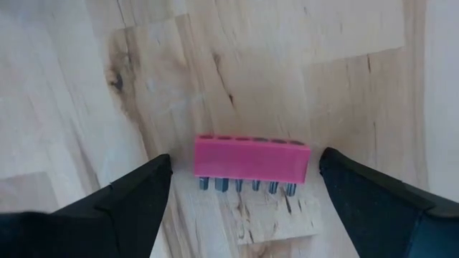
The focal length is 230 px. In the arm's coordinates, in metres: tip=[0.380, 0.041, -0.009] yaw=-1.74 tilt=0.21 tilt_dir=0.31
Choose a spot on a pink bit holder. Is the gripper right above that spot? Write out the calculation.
Pink bit holder: at (251, 159)
Where the gripper would land: (251, 169)
Error right in the picture ≈ 0.000 m
Error up in the picture ≈ 0.008 m
Picture right, in the arm's axes = (cos(yaw), sin(yaw)) = (cos(-1.74), sin(-1.74)) = (-0.168, -0.986)
Picture up, in the arm's axes = (-sin(yaw), cos(yaw)) = (0.986, -0.168)
Move = error right × picture right + error up × picture up = 0.000 × (-0.168, -0.986) + 0.008 × (0.986, -0.168) = (0.008, -0.001) m
New position = tip + move = (0.380, 0.041) + (0.008, -0.001) = (0.388, 0.040) m
Length of the move = √(0.008² + (-0.001)²) = 0.008 m
Lined up (within 0.02 m)? 0.008 < 0.02, so yes
